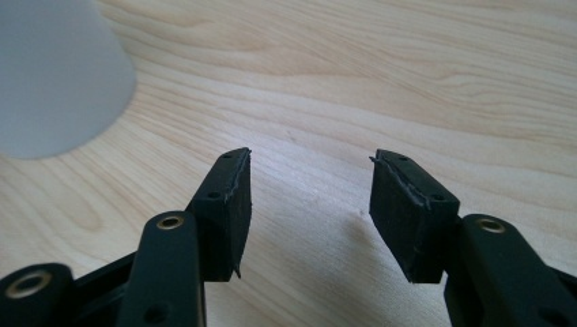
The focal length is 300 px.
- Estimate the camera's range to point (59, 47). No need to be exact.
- 12 cm
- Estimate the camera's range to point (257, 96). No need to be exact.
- 16 cm
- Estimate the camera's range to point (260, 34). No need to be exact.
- 18 cm
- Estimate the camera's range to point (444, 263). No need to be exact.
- 7 cm
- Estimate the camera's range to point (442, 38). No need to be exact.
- 17 cm
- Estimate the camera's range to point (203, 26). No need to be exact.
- 19 cm
